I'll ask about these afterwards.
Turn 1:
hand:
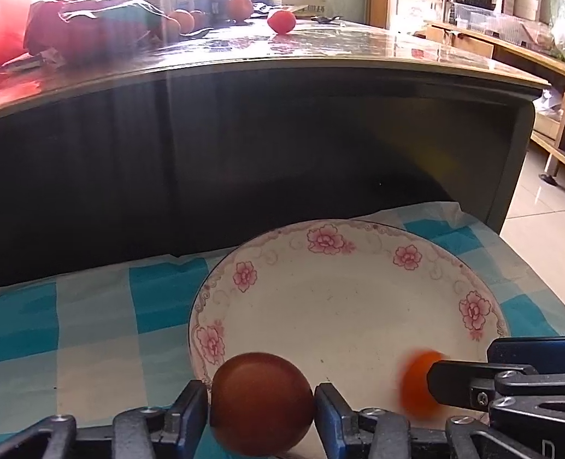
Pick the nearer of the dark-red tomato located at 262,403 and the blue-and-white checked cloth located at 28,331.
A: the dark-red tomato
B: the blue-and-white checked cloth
A: the dark-red tomato
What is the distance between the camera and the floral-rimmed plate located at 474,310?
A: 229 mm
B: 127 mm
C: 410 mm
A: 229 mm
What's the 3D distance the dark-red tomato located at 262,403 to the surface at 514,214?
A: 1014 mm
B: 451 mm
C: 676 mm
A: 1014 mm
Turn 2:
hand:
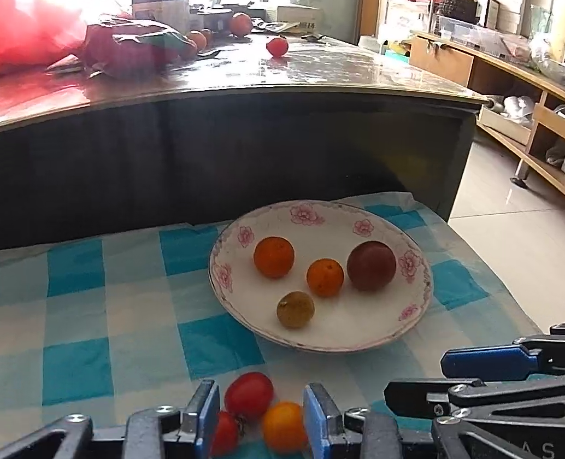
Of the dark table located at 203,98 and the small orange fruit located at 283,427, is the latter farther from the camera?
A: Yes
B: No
B: No
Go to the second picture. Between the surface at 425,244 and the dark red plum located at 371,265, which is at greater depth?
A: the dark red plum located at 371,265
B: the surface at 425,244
B: the surface at 425,244
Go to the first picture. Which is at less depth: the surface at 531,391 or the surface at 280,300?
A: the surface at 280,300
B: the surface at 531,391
B: the surface at 531,391
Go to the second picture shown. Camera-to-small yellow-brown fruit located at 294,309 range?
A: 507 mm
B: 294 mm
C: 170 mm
B: 294 mm
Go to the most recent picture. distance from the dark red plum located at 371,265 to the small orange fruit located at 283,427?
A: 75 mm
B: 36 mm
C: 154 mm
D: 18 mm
C: 154 mm
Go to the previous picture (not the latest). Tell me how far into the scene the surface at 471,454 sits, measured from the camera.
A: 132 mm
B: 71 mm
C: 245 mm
B: 71 mm
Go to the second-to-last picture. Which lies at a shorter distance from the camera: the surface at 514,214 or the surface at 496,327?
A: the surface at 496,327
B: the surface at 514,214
A: the surface at 496,327
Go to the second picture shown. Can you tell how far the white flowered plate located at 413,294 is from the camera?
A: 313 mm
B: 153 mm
A: 313 mm
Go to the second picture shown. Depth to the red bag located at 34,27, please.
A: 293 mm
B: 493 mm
B: 493 mm
